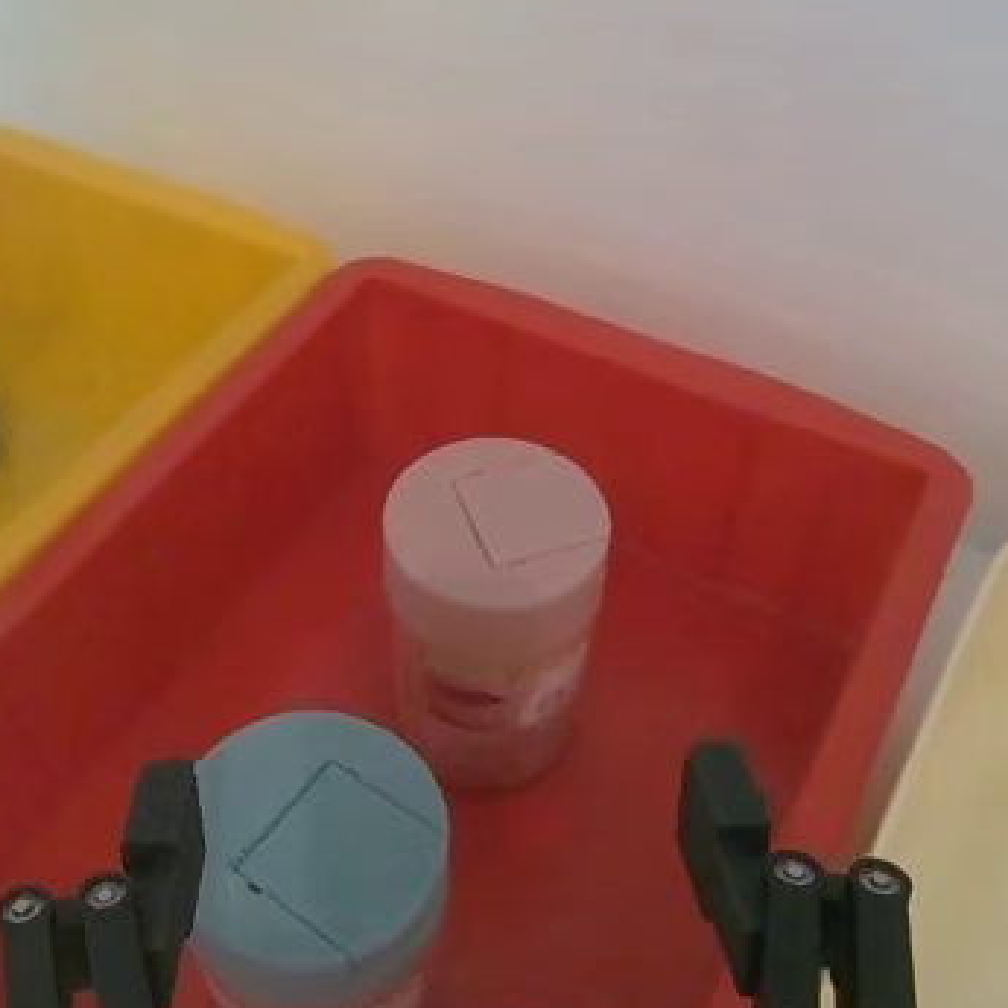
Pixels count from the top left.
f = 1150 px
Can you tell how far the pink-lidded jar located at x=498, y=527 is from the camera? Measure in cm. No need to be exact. Approx. 26 centimeters.
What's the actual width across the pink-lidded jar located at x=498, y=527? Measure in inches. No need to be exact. Approx. 2 inches.
